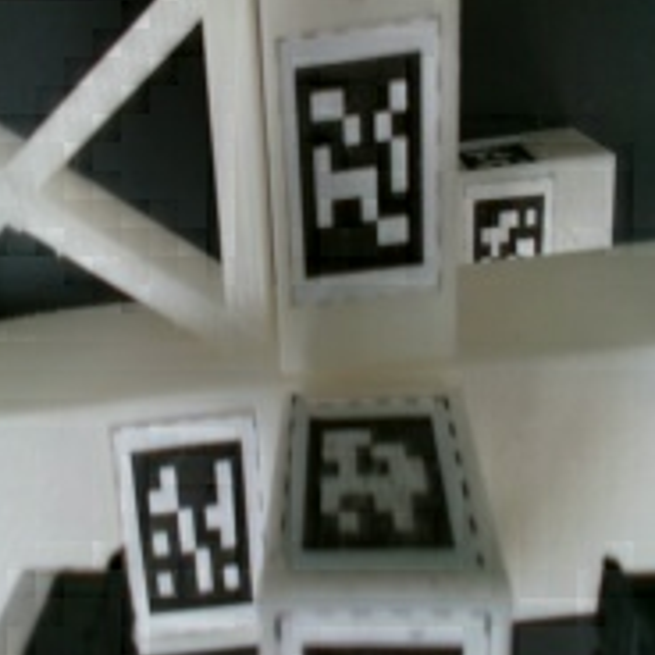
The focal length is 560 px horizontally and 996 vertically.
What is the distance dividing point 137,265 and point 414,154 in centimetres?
5.3

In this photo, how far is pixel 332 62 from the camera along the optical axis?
91 millimetres

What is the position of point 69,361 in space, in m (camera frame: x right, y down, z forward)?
(-0.052, 0.004, 0.113)

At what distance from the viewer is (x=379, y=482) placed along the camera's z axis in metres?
0.085

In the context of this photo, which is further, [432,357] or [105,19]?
[105,19]

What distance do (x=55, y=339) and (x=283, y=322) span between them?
5.3cm

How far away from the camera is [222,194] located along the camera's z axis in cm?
10.4

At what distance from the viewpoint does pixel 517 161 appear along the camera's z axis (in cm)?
17.2

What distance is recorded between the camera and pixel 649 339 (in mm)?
102

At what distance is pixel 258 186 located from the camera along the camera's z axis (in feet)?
0.339

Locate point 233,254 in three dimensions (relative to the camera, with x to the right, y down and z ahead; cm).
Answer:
(-1.8, -0.8, 10.6)

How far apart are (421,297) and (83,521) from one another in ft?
0.222

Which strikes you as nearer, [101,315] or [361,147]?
[361,147]

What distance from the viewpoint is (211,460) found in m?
0.106

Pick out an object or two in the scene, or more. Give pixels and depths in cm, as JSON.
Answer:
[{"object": "block", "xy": [386, 574], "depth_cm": 7.4}, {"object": "long tagged bar", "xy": [357, 147], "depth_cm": 9.5}]

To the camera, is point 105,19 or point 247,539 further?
point 105,19

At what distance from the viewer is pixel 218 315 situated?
0.109 meters

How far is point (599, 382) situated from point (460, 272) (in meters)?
0.032
